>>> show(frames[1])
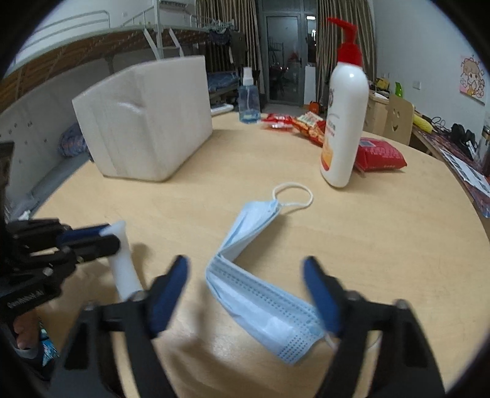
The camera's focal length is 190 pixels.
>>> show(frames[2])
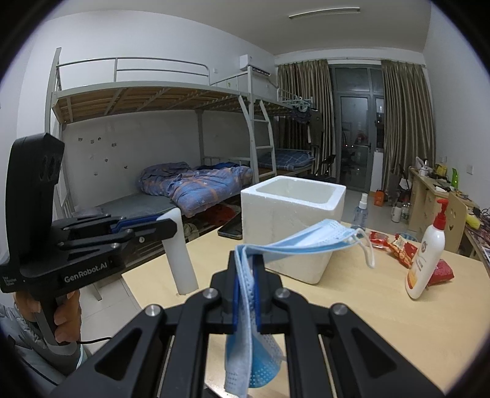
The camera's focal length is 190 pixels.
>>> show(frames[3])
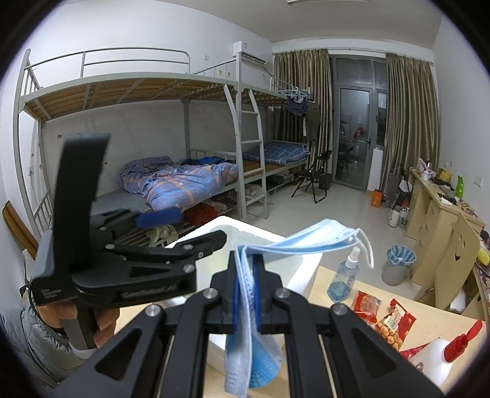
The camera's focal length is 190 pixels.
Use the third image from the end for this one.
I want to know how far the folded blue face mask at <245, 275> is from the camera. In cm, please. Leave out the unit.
9.8

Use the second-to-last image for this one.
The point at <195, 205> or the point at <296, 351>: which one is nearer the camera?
point at <296, 351>

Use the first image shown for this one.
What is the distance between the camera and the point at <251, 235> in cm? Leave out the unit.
12.8

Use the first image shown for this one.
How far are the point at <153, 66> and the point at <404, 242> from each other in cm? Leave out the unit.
34.1

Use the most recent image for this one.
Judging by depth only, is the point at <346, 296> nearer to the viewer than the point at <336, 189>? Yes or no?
Yes.

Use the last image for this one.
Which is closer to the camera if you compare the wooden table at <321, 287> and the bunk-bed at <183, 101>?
wooden table

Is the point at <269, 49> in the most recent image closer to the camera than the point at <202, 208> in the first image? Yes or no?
No.

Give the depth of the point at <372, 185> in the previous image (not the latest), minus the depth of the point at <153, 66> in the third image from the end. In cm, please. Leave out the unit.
288.7

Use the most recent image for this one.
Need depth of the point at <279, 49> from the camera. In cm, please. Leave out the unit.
289.1

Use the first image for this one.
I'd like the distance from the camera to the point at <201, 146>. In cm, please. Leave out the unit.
31.1

